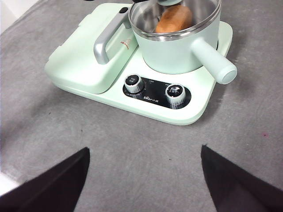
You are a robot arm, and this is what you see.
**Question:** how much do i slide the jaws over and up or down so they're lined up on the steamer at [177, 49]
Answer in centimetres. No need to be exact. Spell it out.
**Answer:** five centimetres to the right; four centimetres up

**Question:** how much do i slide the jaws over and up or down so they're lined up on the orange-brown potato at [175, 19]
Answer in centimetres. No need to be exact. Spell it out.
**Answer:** five centimetres to the right; nine centimetres up

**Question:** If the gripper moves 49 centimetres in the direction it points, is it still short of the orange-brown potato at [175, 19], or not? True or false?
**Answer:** false

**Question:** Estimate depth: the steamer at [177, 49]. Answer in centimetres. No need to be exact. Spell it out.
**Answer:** thirty-two centimetres

